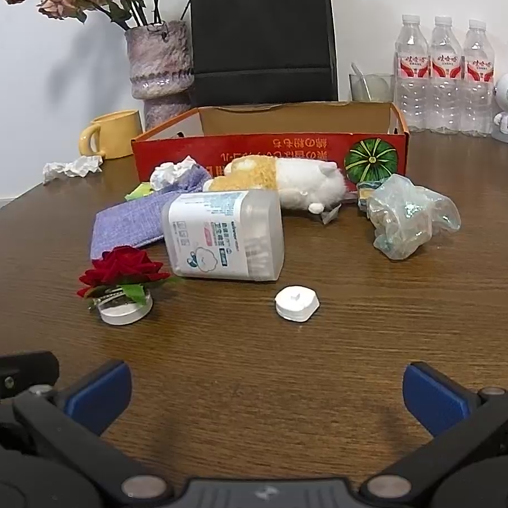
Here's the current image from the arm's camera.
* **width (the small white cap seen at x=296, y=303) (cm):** 3.0
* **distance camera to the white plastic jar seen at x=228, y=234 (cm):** 29.7
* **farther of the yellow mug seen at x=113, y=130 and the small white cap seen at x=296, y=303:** yellow mug
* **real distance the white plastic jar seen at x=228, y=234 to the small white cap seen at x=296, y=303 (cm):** 6.9
